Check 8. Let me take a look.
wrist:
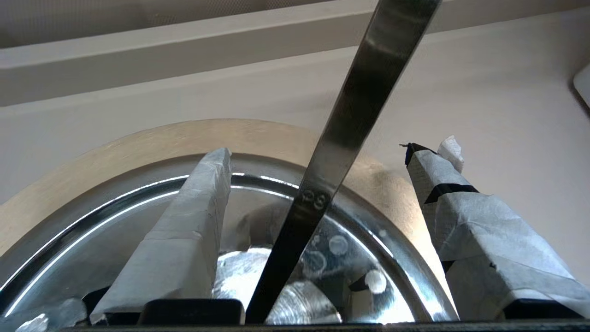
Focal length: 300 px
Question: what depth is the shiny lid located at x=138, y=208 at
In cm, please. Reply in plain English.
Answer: The shiny lid located at x=138, y=208 is at a depth of 15.5cm.

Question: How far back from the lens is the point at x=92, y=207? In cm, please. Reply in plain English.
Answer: In this image, the depth of the point at x=92, y=207 is roughly 15.2cm.

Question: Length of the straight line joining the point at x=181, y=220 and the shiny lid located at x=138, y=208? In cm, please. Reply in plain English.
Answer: Going straight from the point at x=181, y=220 to the shiny lid located at x=138, y=208 covers 9.2cm.

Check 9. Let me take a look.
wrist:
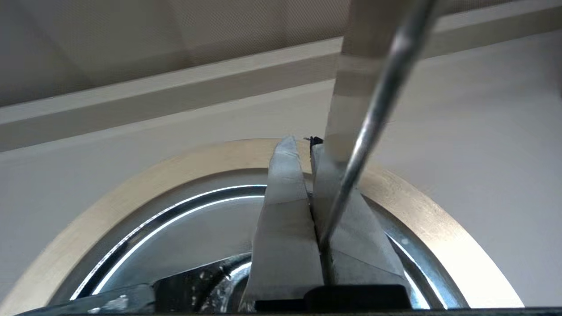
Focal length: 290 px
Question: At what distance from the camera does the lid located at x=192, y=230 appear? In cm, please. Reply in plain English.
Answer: The distance between the camera and the lid located at x=192, y=230 comes out to 17.1cm.

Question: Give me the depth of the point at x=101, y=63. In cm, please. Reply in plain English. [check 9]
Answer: The image puts the point at x=101, y=63 at a depth of 19.5cm.

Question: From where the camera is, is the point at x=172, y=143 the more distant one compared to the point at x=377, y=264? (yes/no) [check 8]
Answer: yes

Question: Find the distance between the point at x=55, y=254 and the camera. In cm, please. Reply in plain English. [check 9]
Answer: The distance from the camera to the point at x=55, y=254 is 16.4cm.

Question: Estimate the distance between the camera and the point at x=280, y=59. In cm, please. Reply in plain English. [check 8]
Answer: From where the picture was taken, the point at x=280, y=59 is about 20.4cm away.

